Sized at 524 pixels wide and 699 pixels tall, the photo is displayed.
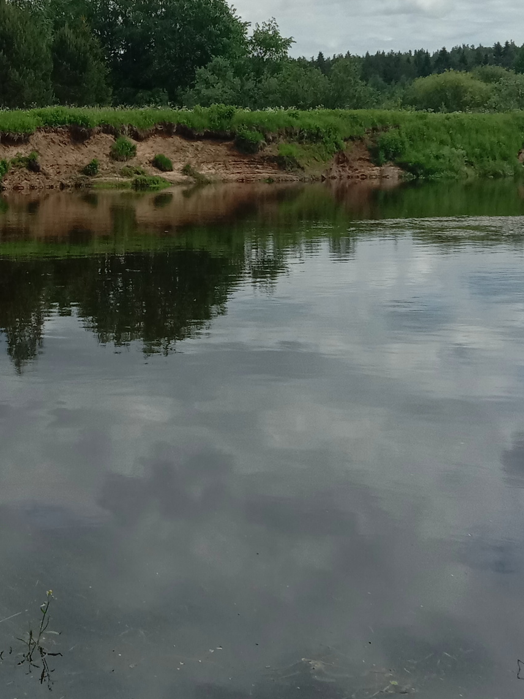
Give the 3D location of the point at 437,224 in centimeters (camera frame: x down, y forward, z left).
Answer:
(-425, 3735, -589)

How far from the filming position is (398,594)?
8.58m

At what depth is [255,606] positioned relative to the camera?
8256 mm

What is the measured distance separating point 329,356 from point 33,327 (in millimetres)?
5336

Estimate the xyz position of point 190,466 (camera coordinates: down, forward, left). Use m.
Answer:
(1.19, 11.44, 0.75)

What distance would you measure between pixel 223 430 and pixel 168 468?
153cm

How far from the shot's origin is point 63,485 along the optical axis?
1076cm

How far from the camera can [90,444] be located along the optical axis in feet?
39.6

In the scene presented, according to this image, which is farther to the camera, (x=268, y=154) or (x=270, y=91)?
(x=270, y=91)

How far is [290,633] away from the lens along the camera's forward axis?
787 cm

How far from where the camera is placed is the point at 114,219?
37.7 m

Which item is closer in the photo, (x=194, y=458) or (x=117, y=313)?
(x=194, y=458)

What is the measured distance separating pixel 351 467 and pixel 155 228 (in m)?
24.2

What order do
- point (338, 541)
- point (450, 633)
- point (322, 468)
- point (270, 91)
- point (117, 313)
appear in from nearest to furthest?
point (450, 633), point (338, 541), point (322, 468), point (117, 313), point (270, 91)

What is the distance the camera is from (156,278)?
24293 mm

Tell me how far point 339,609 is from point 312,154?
56472 millimetres

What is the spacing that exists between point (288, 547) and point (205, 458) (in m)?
2.52

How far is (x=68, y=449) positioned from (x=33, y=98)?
64516mm

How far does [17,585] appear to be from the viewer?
8.49m

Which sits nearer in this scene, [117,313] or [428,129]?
[117,313]

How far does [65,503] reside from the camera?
1030 centimetres

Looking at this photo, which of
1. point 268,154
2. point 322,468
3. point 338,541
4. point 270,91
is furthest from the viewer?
point 270,91

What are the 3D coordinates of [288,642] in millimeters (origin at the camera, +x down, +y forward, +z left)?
(1966, 7725, -159)
